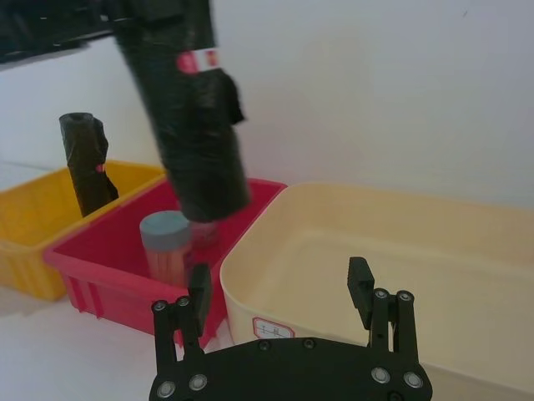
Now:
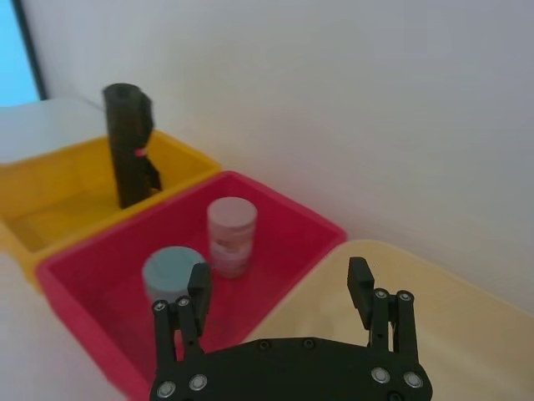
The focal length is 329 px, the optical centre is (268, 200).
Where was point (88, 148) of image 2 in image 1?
[44, 181]
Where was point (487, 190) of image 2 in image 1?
[369, 129]
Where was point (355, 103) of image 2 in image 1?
[264, 93]
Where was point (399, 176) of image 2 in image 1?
[310, 139]
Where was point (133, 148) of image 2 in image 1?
[93, 164]
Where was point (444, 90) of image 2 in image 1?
[320, 68]
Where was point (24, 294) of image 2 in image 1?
[21, 301]
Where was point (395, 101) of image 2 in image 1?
[292, 84]
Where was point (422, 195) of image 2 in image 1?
[330, 147]
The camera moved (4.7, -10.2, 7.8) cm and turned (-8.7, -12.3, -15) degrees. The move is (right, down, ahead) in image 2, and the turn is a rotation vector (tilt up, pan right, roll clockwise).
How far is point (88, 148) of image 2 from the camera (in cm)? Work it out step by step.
Same point in image 1: (44, 181)
Lens distortion: small
With the camera's turn undone = (44, 181) rotated by (8.7, 12.3, 15) degrees = (147, 91)
Disparity in x = 147 - 88 = 59 px
Pixels from centre = 147 - 268 = -121 px
Depth = (focal length · move right - pixels from centre · move ahead) / disparity = (329 · 4.7 - (-121) · 7.8) / 59 = (1546.3 - (-943.8)) / 59 = 2490.1 / 59 = 42.2 cm
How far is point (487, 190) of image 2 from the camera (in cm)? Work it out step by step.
Same point in image 1: (369, 129)
Lens distortion: small
With the camera's turn undone = (369, 129) rotated by (8.7, 12.3, 15) degrees = (484, 108)
Disparity in y = 108 - 190 = -82 px
Pixels from centre = 108 - 200 = -92 px
Depth = (focal length · move down - pixels from centre · move ahead) / disparity = (329 · (-10.2) - (-92) · 7.8) / (-82) = (-3355.8 - (-717.6)) / (-82) = -2638.2 / (-82) = 32.2 cm
